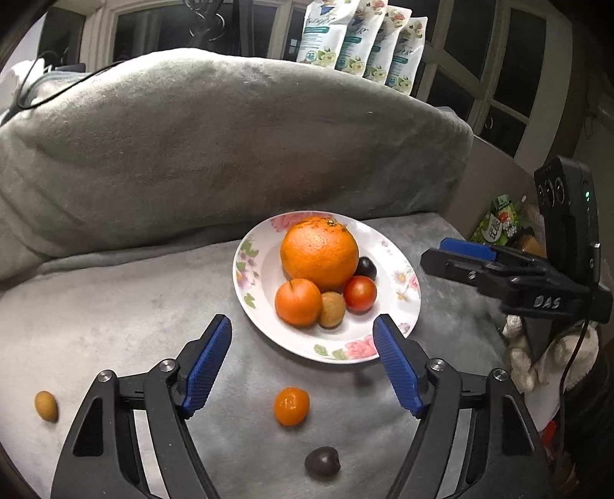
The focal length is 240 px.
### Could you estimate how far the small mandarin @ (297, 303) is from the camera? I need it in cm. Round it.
18cm

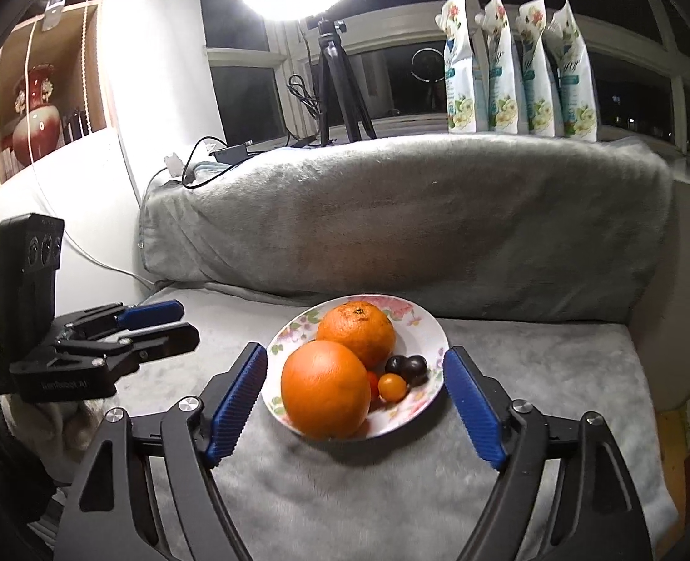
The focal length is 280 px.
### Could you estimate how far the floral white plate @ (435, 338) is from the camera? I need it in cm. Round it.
25cm

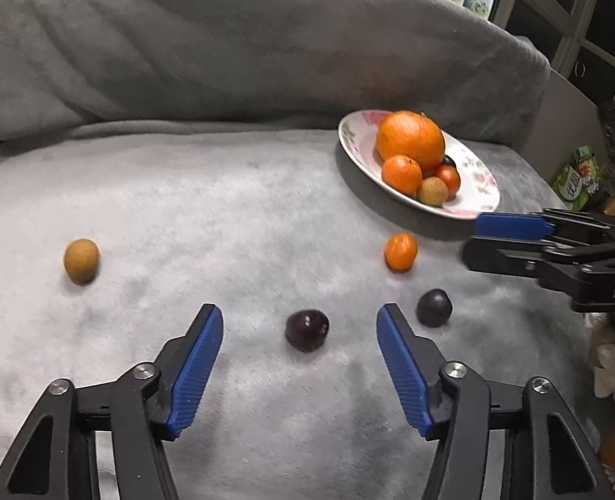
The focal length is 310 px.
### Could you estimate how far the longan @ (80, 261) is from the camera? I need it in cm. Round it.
15cm

